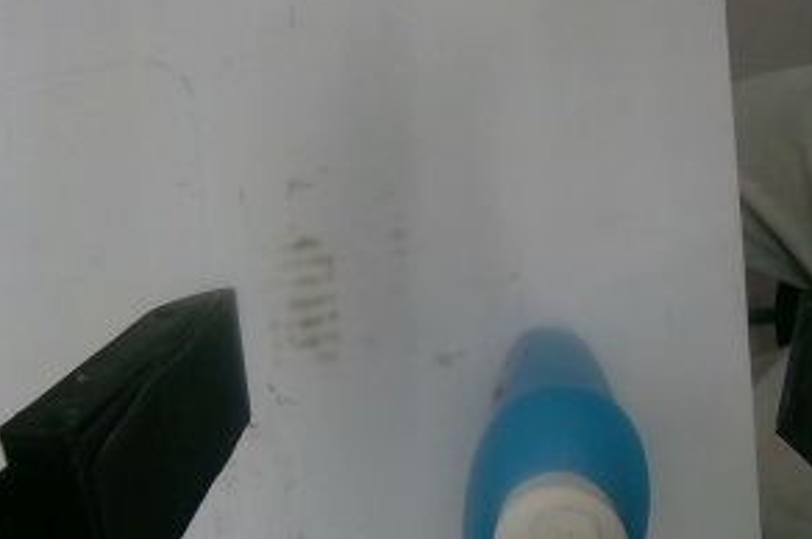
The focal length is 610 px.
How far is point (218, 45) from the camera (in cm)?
35.2
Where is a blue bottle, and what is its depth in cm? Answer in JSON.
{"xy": [560, 487], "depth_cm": 14.7}
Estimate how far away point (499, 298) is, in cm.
33.5
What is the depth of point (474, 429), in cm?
33.7
